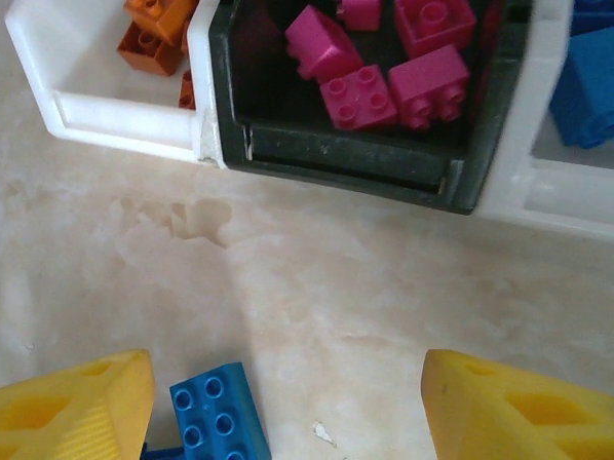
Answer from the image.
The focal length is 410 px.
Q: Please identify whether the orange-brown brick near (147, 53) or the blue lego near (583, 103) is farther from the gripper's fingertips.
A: the orange-brown brick
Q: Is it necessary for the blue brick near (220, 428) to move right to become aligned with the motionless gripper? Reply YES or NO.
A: YES
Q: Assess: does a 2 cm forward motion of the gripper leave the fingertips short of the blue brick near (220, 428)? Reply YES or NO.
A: YES
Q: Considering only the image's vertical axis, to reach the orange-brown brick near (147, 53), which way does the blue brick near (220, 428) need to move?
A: up
